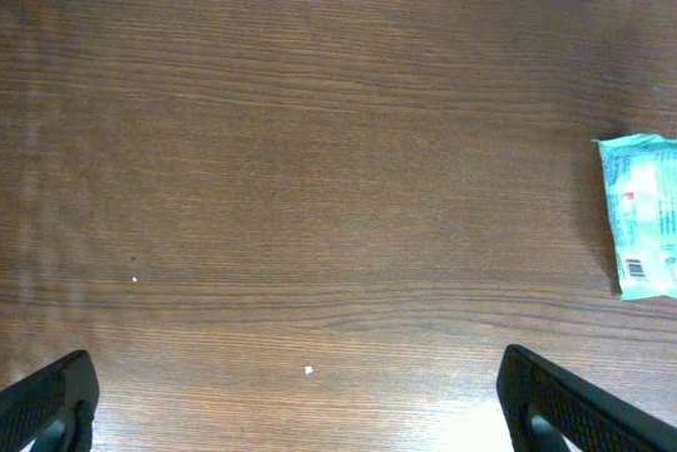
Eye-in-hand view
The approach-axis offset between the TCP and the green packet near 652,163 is 213 mm.
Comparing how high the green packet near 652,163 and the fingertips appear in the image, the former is higher.
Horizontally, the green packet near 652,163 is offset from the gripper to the right.
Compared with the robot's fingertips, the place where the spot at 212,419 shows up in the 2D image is lower.
